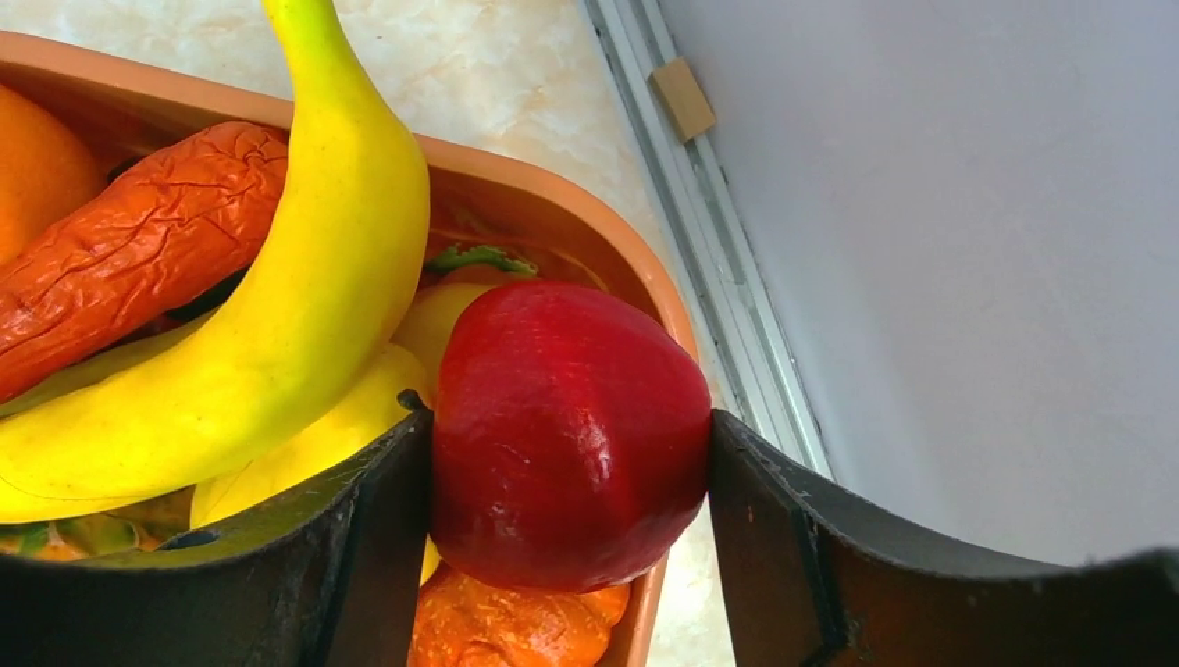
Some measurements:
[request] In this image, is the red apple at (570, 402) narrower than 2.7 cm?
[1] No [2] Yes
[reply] 1
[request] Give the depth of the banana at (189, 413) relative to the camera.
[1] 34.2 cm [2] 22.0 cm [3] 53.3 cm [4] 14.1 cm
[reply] 4
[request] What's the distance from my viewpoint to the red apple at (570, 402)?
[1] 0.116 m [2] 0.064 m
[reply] 1
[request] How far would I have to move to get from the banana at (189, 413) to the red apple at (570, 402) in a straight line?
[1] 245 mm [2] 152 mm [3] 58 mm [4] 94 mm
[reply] 4
